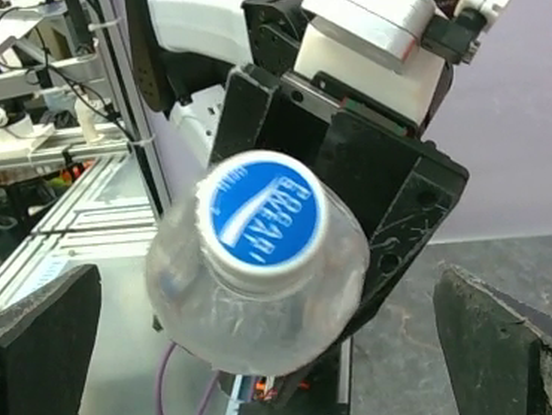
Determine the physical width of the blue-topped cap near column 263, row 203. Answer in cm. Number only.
2.8
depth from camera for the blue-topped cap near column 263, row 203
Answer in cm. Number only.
13.1
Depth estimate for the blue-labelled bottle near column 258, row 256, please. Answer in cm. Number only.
12.8
